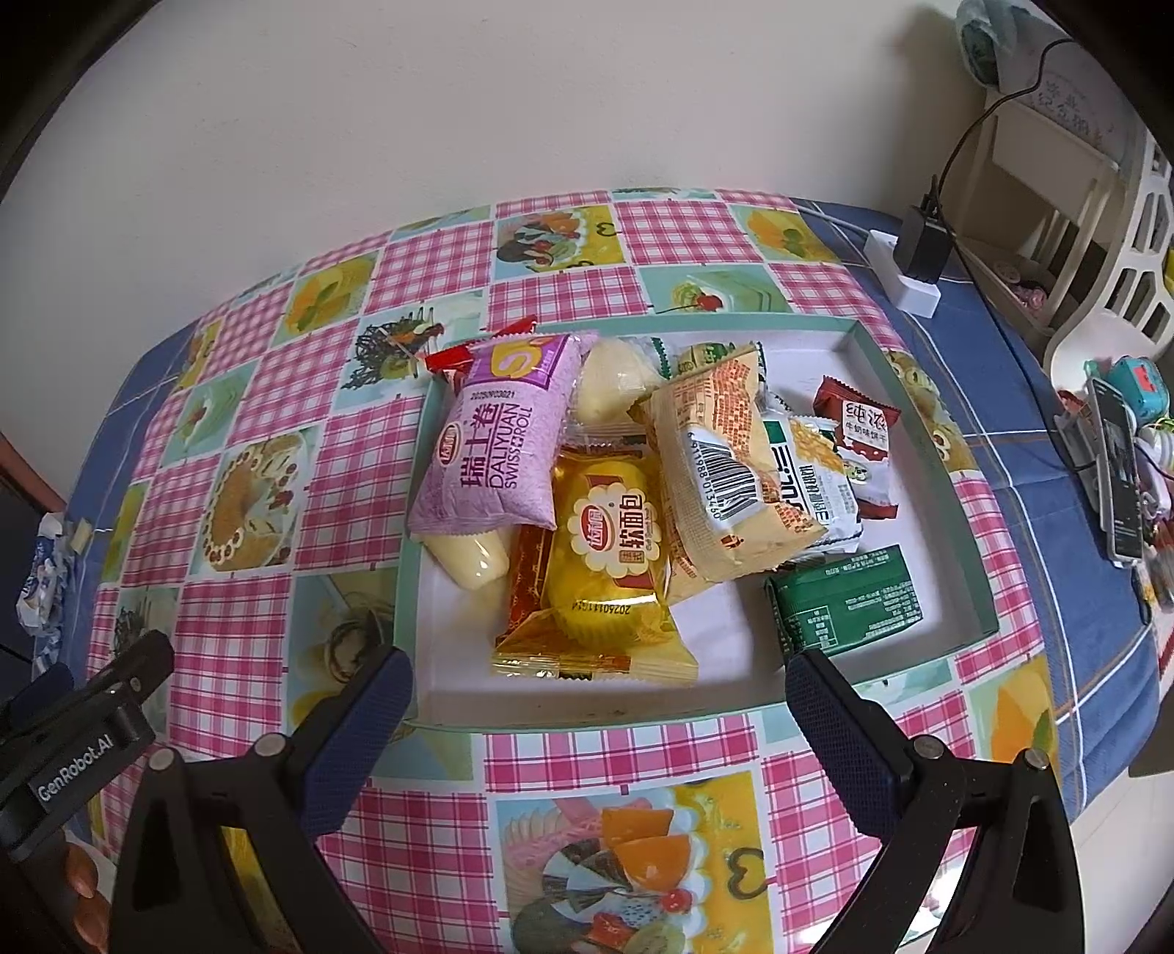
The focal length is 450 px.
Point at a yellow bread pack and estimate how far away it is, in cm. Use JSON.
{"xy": [588, 610], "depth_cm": 15.2}
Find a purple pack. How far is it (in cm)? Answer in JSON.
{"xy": [486, 478], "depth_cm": 15.9}
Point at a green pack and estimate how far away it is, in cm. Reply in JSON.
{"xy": [833, 607], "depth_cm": 17.5}
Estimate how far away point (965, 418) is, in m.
0.254
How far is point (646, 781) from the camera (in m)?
0.172
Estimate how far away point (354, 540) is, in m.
0.240
